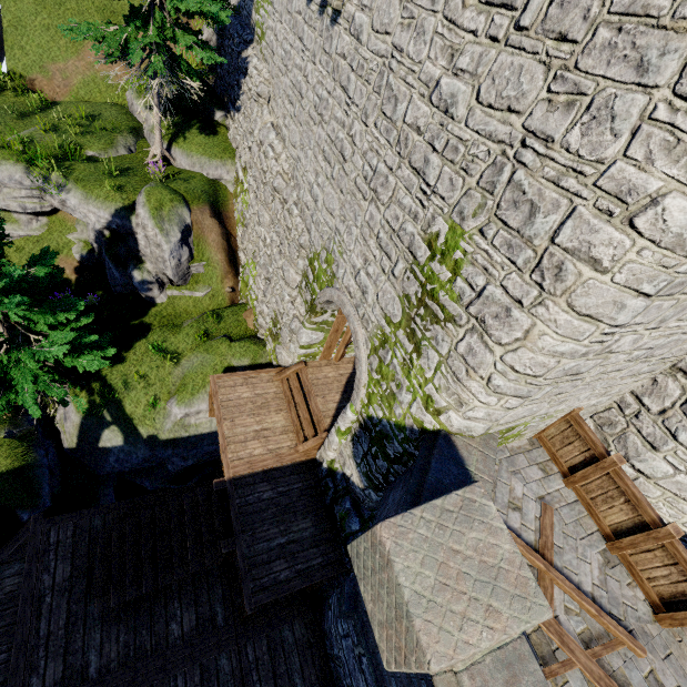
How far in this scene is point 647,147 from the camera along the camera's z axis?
300 centimetres

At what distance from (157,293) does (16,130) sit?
7.83 m

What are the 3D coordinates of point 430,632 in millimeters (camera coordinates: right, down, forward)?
(846, 2821, 3488)

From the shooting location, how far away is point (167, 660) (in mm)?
8121

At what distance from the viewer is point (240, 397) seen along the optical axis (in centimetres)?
1062

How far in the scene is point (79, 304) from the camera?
949 cm

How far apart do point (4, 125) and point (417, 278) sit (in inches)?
647

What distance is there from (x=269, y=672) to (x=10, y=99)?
21738 millimetres

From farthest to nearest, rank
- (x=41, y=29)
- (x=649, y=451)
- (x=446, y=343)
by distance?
(x=41, y=29)
(x=649, y=451)
(x=446, y=343)

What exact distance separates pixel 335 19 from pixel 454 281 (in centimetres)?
688

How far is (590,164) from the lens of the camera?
3402mm

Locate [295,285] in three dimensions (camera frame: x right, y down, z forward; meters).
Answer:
(-1.50, -1.82, 11.17)

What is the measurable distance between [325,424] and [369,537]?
20.0ft

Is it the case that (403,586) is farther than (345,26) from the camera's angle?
No

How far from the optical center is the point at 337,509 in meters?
8.89

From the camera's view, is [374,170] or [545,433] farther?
[545,433]

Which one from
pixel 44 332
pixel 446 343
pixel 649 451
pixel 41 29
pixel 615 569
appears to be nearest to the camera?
pixel 446 343

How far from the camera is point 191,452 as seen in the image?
1220 cm

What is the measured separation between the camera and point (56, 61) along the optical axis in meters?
15.3

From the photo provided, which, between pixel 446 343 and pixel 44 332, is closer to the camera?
pixel 446 343

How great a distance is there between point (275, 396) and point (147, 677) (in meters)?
6.89

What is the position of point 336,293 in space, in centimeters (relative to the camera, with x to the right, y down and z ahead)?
(-16, -119, 844)

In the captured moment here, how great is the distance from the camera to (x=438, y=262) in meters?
5.40
